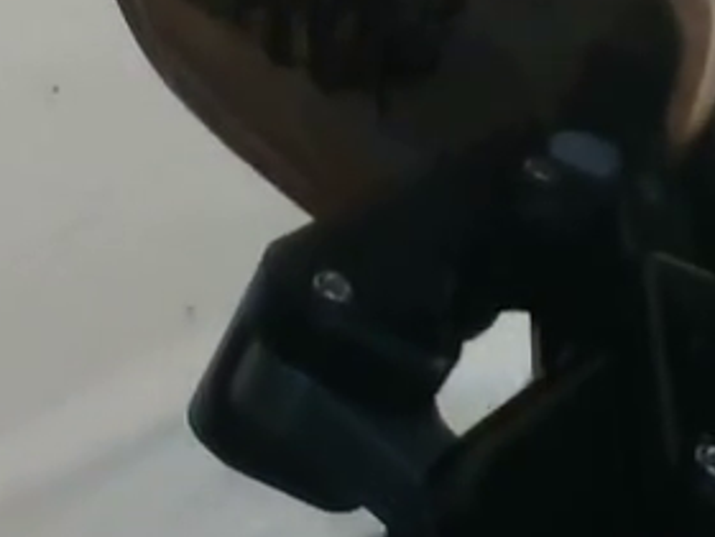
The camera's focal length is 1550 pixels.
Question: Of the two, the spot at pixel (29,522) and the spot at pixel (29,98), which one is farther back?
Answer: spot at pixel (29,522)

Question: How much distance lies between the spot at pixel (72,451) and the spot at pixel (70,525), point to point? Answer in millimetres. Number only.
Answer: 60

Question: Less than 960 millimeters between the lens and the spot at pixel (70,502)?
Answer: Yep.

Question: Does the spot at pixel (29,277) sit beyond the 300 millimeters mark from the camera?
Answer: Yep.

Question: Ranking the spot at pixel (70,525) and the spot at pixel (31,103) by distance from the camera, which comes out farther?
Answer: spot at pixel (70,525)

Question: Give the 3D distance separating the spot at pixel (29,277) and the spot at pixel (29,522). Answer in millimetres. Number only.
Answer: 164

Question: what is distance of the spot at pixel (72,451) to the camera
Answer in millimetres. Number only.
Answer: 640

